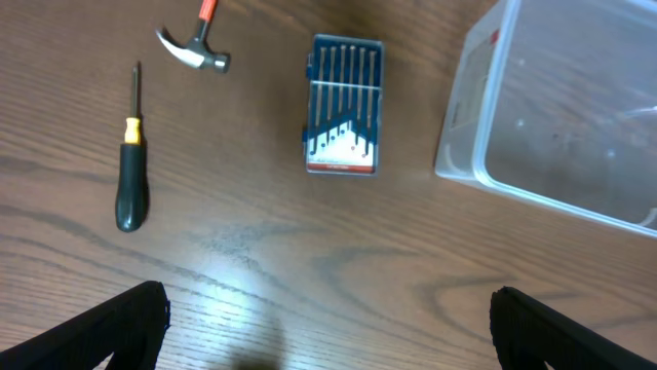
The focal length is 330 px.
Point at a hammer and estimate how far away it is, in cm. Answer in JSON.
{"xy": [195, 54], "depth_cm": 30.3}
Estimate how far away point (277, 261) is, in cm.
32.0
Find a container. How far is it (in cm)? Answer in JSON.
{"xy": [548, 139], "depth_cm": 36.4}
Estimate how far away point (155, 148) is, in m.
0.304
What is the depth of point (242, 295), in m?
0.315
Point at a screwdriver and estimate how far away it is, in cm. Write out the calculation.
Position in the image: (133, 193)
Opposite edges: (129, 232), (140, 64)
Size in the image = √((140 − 129)² + (232 − 64)²) = 168 px
True size ≈ 15.1 cm
Depth = focal length × true size ÷ size in the image = 330 × 15.1 ÷ 168 = 29.7 cm
